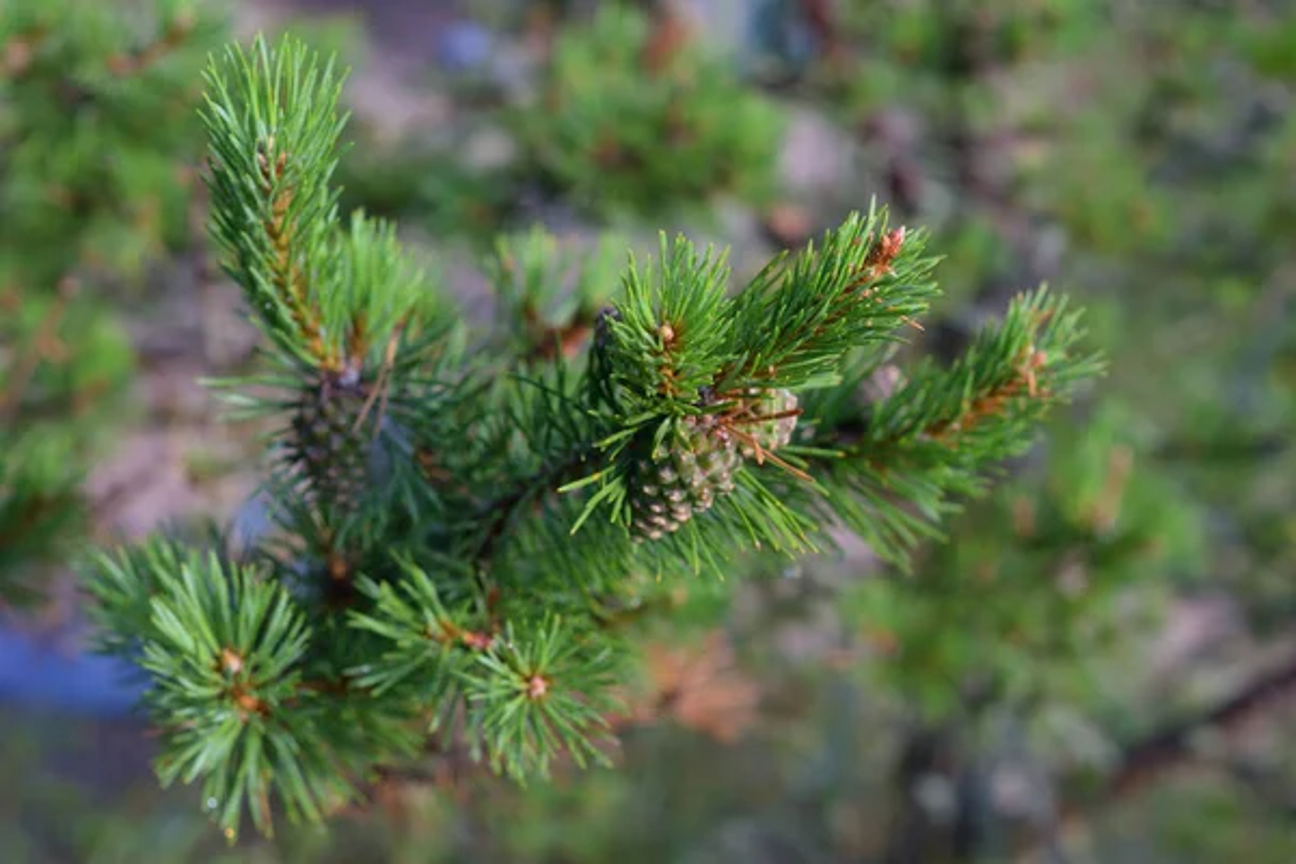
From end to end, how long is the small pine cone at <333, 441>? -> 3.9 cm
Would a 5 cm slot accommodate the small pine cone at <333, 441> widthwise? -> yes
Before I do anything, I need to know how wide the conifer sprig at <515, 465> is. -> 22.9 cm
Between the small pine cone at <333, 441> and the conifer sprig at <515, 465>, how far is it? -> 5.4 cm
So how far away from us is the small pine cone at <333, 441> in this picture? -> 51.9 cm
